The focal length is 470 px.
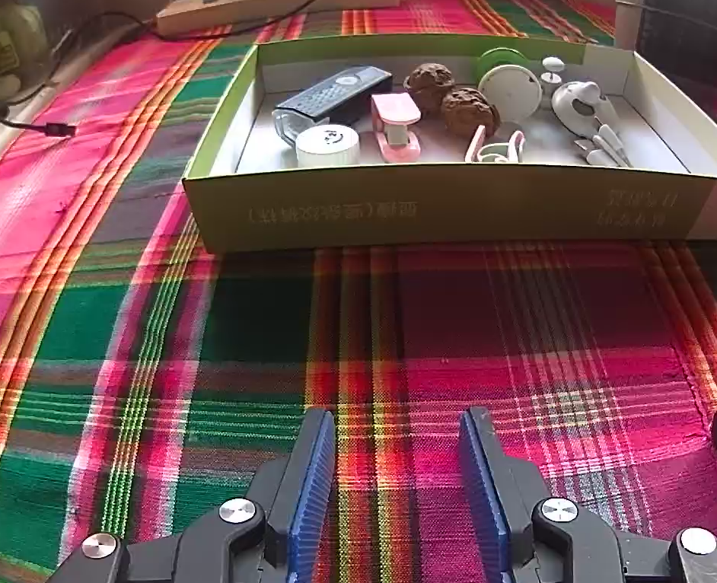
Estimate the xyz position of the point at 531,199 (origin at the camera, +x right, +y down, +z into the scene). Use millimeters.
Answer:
(60, -32, 153)

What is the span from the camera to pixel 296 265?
170mm

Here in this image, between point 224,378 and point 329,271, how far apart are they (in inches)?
2.10

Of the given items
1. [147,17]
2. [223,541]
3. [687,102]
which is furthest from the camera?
[147,17]

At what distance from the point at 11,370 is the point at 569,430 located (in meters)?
0.200

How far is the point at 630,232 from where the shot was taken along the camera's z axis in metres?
0.163

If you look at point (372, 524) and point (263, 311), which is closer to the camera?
point (372, 524)

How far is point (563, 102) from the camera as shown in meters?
0.212

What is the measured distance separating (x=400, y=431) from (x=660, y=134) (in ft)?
0.760

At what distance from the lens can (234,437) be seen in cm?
12.7

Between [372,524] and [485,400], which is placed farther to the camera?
[485,400]

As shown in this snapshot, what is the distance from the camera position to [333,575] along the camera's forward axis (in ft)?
0.329

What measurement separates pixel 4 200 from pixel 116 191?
98mm

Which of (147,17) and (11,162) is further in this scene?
(147,17)

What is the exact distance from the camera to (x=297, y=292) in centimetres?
16.2

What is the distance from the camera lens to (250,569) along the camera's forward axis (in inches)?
2.65

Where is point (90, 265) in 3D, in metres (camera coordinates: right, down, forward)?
(-0.117, -0.012, 0.180)

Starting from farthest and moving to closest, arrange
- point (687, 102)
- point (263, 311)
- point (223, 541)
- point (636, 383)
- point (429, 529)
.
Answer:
point (687, 102), point (263, 311), point (636, 383), point (429, 529), point (223, 541)

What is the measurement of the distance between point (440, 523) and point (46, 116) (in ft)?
1.286

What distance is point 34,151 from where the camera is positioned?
0.264m

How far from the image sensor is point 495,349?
14.1 centimetres

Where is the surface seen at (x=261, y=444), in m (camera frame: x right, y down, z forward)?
(-0.028, 0.043, 0.126)

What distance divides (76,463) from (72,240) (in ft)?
0.377
